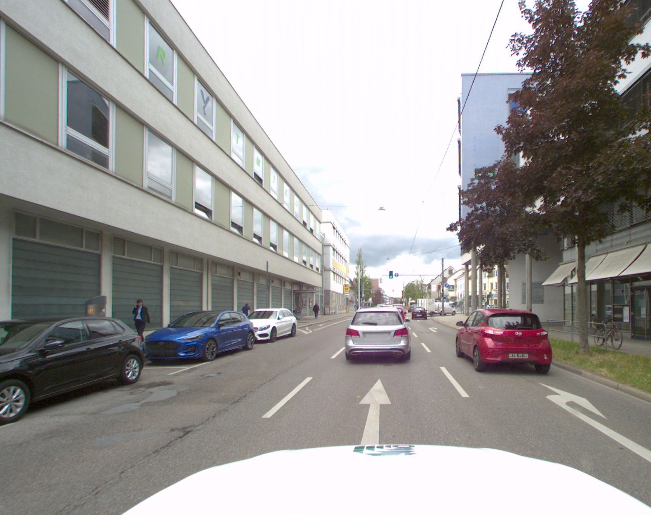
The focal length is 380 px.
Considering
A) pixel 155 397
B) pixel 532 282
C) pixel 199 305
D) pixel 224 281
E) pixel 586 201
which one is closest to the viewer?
pixel 155 397

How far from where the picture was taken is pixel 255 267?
82.4ft

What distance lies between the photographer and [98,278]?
13.6 m

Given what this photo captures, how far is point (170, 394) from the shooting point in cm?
699

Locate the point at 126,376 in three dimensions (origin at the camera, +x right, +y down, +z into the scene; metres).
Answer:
(-3.97, 2.41, 8.05)

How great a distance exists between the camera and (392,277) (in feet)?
163

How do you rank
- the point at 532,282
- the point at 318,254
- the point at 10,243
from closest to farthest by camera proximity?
1. the point at 10,243
2. the point at 532,282
3. the point at 318,254

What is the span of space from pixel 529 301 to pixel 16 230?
2688cm

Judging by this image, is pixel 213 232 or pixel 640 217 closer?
pixel 640 217

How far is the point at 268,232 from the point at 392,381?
73.2 feet

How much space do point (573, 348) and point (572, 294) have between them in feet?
39.0

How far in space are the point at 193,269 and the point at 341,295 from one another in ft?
155

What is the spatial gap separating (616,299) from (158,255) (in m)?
23.8

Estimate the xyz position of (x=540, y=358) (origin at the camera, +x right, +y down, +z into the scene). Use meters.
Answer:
(4.57, 2.09, 7.27)

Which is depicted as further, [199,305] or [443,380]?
[199,305]

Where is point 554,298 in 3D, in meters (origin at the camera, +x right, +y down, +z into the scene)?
(17.61, 3.06, 26.65)

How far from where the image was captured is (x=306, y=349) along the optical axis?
12980mm

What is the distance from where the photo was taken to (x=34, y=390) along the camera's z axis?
6118 mm

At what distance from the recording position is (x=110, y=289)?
14.0 metres

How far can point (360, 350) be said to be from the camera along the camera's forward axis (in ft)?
30.3

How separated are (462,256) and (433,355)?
4062 cm

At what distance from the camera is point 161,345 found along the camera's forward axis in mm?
10642

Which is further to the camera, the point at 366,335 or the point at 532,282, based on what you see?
the point at 532,282
